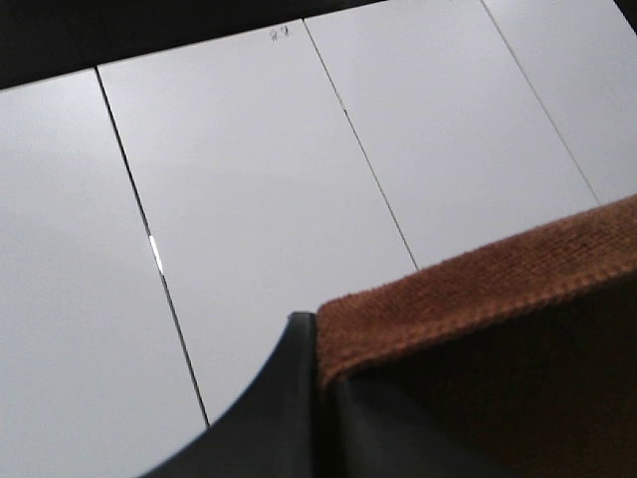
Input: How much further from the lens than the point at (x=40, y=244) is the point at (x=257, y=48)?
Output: Approx. 16.7 cm.
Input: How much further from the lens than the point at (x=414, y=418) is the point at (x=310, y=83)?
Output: Approx. 74.9 cm.
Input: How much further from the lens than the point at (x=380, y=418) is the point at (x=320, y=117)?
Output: Approx. 73.0 cm.
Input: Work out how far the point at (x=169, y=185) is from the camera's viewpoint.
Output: Approx. 71.7 cm.
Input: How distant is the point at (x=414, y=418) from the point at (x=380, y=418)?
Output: Approx. 0.5 cm.
